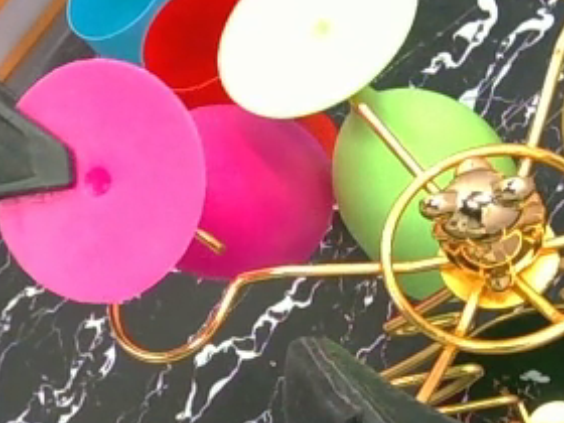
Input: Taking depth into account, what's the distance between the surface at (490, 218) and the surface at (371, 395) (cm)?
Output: 13.9 cm.
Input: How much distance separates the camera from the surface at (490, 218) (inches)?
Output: 9.4 in.
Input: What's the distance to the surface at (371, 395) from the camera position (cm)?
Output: 10.9 cm.
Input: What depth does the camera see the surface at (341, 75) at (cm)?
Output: 27.4 cm.
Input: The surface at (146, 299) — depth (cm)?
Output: 64.1 cm.
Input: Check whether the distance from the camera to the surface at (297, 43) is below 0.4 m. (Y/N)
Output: Y.
